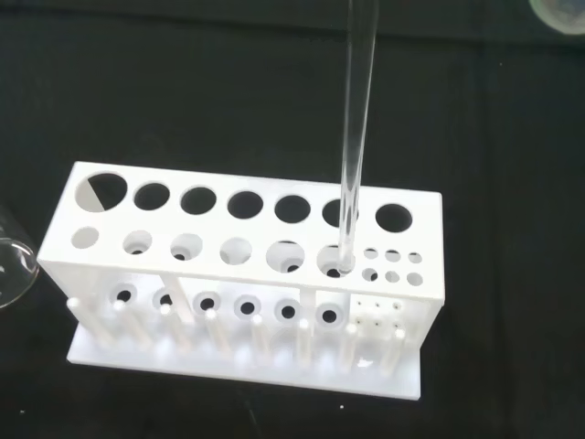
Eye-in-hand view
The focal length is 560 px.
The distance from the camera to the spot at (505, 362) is 37 centimetres.
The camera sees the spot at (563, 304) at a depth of 40 centimetres.
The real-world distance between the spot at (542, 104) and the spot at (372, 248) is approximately 27 centimetres.
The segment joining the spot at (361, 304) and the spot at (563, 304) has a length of 14 centimetres.
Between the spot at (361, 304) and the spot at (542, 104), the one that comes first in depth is the spot at (361, 304).
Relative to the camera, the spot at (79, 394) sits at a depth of 37 centimetres.
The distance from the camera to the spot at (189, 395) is 36 centimetres.
